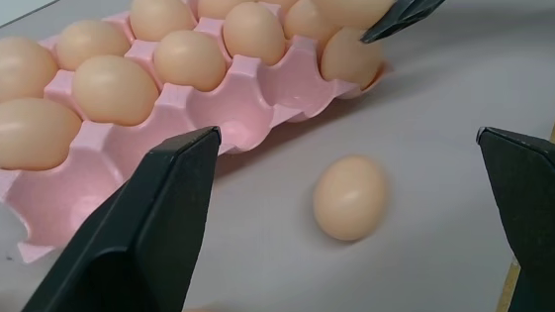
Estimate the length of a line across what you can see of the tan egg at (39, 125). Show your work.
True size ≈ 3.7 cm
Endpoints: (39, 98), (39, 169)
Size in the image = 169 − 98 = 71 px
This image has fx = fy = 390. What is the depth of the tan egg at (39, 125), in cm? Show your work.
Distance = focal length × true size ÷ size in the image = 390 × 3.7 ÷ 71 = 20.3 cm
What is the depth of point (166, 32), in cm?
24.8
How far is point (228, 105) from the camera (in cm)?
23.3
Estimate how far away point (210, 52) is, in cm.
23.0
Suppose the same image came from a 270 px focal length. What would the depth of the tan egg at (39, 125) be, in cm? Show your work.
Distance = focal length × true size ÷ size in the image = 270 × 3.7 ÷ 71 = 14.1 cm
